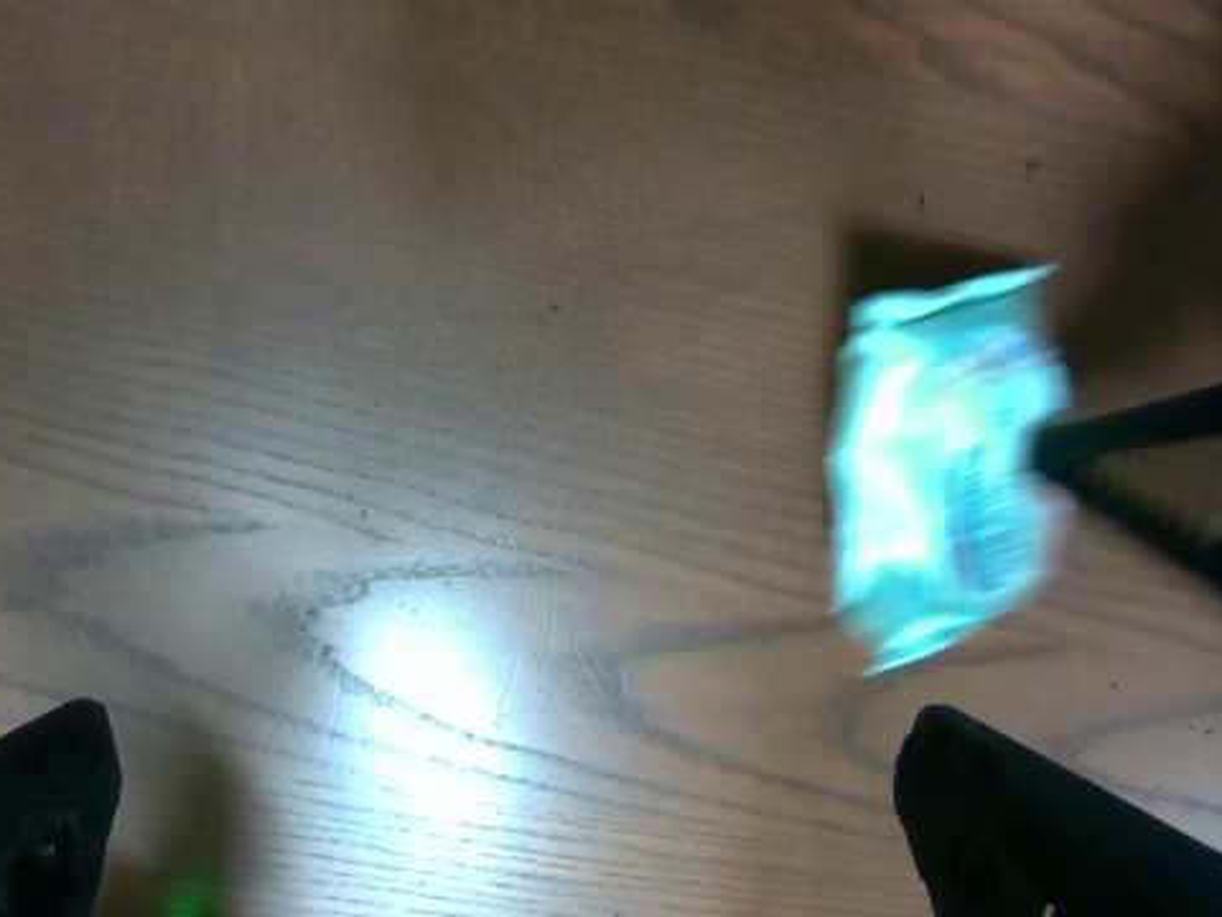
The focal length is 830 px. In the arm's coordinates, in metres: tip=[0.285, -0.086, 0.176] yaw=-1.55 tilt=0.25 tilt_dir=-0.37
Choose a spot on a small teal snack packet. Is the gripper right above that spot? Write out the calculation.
Small teal snack packet: pixel (950, 378)
Where the gripper would land: (448, 433)
Gap right in the picture ~ 0.170 m
Gap up in the picture ~ 0.018 m
Picture right, in the arm's axes = (cos(yaw), sin(yaw)) = (cos(-1.55), sin(-1.55)) = (0.021, -1.000)
Picture up, in the arm's axes = (-sin(yaw), cos(yaw)) = (1.000, 0.021)
Move = gap right * picture right + gap up * picture up = 0.170 * (0.021, -1.000) + 0.018 * (1.000, 0.021) = (0.022, -0.170) m
Target = tip + move = (0.285, -0.086) + (0.022, -0.170) = (0.307, -0.256) m
Length of the move = sqrt(0.022**2 + (-0.170)**2) = 0.171 m
Lined up (within 0.02 m)? 0.171 >= 0.02, so no
